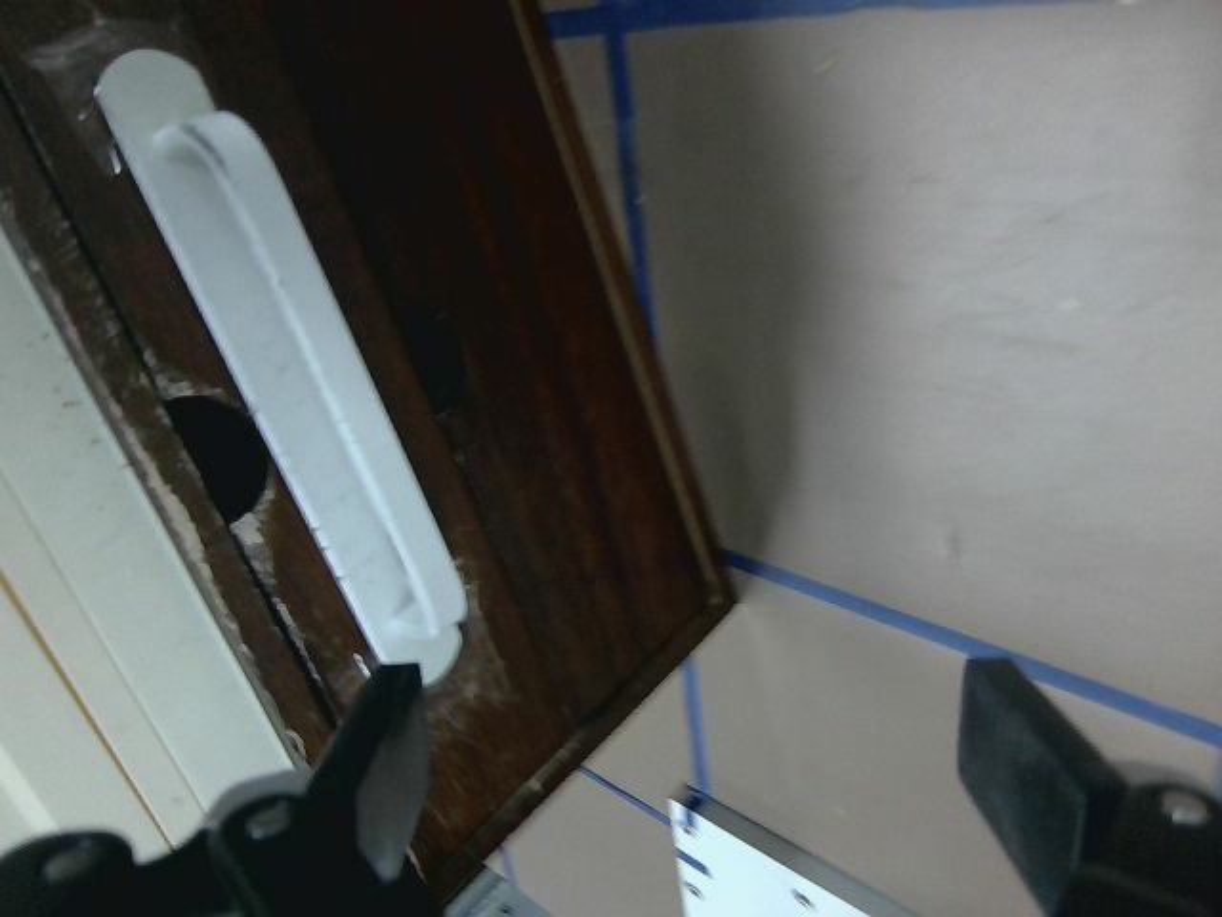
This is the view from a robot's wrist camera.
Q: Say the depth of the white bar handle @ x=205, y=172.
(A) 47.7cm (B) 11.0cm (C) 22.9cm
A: (C) 22.9cm
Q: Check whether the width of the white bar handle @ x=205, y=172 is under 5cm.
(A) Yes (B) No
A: (A) Yes
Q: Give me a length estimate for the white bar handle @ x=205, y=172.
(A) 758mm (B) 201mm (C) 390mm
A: (B) 201mm
